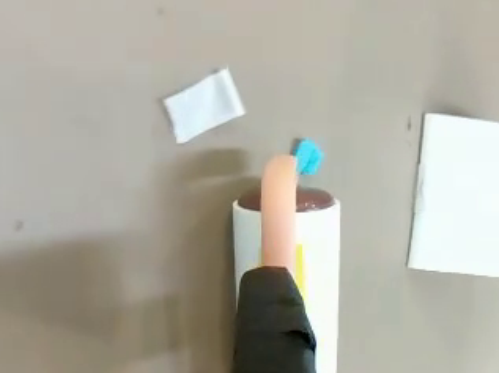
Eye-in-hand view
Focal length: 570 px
### I need the width of the pale scrap.
21 mm

### From where this photo was taken, how far away is the pale scrap?
228 mm

